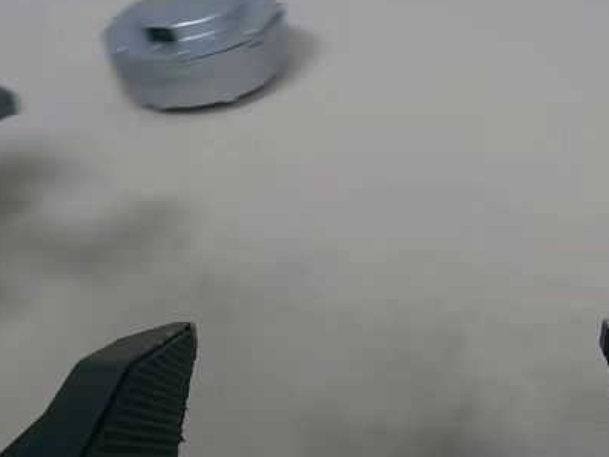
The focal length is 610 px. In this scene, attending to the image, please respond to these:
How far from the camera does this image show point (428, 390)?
16.1cm

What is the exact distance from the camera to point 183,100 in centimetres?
29.4

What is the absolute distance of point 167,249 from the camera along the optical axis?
22.4cm

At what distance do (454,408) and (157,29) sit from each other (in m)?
0.220

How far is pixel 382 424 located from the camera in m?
0.155

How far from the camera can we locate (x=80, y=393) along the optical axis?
71 millimetres

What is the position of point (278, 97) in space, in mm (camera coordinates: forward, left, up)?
(296, 12, 62)

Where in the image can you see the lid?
(197,42)

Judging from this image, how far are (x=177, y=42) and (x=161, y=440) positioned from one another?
23.7cm

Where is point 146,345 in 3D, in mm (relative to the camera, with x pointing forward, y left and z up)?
(85, 22, -17)

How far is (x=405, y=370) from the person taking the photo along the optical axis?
16.7cm

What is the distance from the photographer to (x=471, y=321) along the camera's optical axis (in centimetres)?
17.6

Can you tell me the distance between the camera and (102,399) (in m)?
0.070

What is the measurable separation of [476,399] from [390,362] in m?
0.026

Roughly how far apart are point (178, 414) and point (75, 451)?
3.2cm
